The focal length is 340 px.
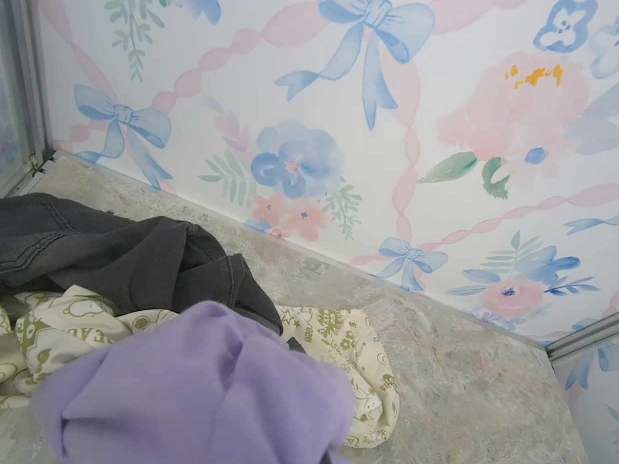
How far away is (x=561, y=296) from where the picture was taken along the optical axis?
0.753 meters

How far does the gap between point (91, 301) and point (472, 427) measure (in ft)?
2.063

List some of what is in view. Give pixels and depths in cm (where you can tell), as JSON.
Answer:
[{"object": "cloth", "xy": [197, 413]}, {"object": "dark grey garment", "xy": [32, 242], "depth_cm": 33.9}]

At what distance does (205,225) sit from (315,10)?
0.347 metres

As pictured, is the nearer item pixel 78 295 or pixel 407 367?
pixel 78 295

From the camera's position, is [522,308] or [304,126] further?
[522,308]

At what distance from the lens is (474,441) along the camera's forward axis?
1.877 feet

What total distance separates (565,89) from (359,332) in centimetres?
43.6

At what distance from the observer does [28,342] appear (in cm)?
27.7

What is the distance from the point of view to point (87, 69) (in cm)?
47.9

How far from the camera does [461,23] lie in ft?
1.417

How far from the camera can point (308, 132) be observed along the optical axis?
0.531 m

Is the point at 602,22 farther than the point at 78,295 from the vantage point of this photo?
Yes

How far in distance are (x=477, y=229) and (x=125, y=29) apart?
0.638m

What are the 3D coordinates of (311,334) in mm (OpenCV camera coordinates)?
(2, 148, 504)

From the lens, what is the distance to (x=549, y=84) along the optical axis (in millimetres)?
473

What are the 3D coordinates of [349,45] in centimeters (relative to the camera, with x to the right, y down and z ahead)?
(5.1, -22.3, 45.1)

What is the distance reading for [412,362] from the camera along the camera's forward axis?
616mm
